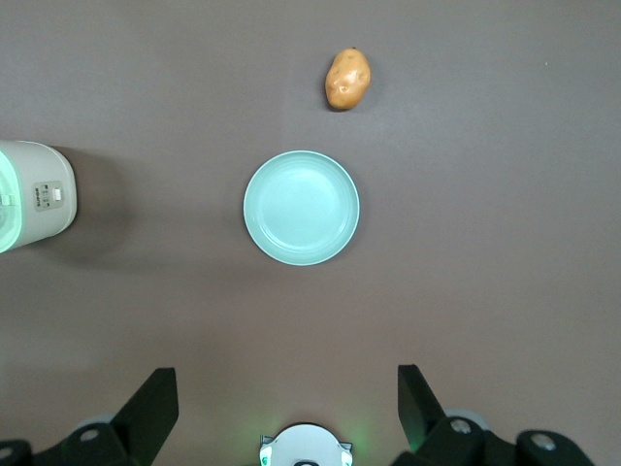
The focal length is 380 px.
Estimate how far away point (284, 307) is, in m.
0.70
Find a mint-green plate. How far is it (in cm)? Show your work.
Position in the image: (302, 207)
Edges: (243, 208), (359, 208)
Size in the image = 359 - 243 = 116 px
True size ≈ 19.9 cm
Distance = focal length · true size / size in the image = 380 · 19.9 / 116 = 65.2 cm
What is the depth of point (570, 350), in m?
0.72
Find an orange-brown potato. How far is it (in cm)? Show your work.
Position in the image: (346, 79)
Edges: (333, 108), (361, 51)
Size in the image = √((361 - 333)² + (108 - 51)²) = 64 px
True size ≈ 9.3 cm
Distance = focal length · true size / size in the image = 380 · 9.3 / 64 = 55.2 cm
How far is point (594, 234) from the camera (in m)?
0.68
